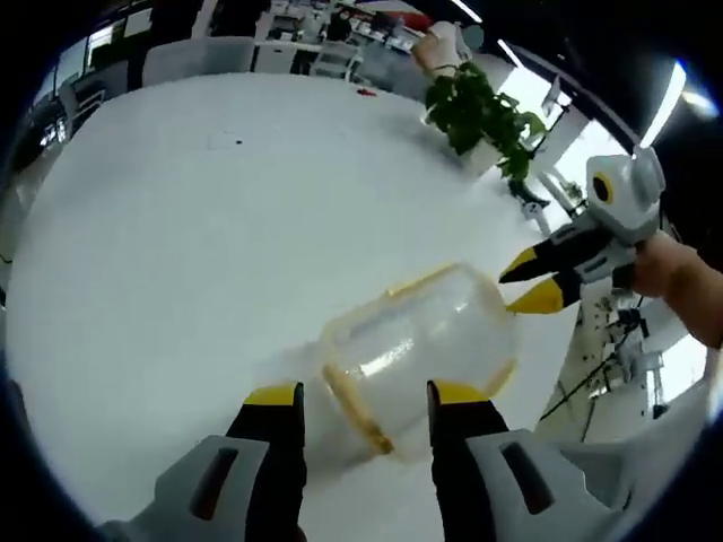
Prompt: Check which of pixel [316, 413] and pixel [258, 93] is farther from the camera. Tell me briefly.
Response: Pixel [258, 93], by depth.

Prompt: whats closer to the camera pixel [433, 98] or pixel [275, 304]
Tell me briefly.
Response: Pixel [275, 304].

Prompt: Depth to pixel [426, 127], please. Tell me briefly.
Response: I'd say 71.7cm.

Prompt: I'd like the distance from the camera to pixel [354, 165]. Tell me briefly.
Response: That's 37.8cm.

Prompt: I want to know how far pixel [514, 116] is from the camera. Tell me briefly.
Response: I'd say 43.0cm.

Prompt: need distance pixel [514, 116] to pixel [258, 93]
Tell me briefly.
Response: 67.1cm

